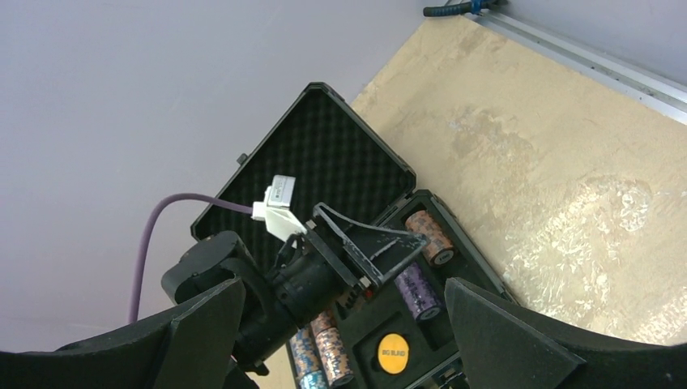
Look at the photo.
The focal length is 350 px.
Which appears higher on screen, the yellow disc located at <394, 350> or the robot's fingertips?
The robot's fingertips
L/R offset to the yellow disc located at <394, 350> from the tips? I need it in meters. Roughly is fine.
Right by 0.06 m
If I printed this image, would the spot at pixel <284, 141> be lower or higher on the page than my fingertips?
Higher
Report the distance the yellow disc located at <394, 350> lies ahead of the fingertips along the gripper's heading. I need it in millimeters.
120 mm
